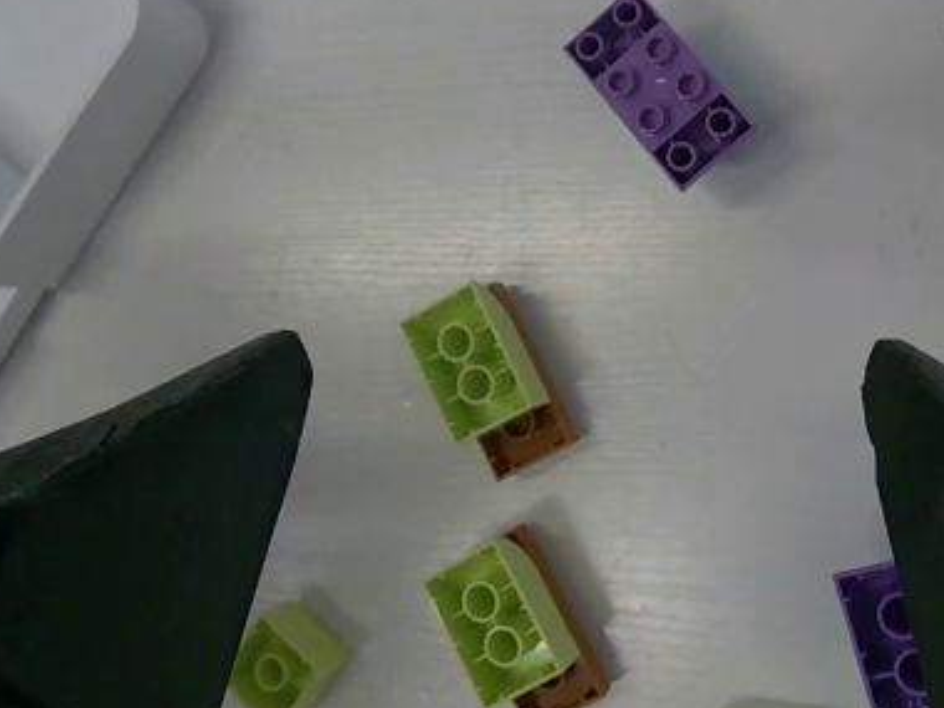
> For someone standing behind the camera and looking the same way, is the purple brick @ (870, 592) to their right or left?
Right
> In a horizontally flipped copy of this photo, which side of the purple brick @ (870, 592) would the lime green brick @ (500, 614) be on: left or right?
Right
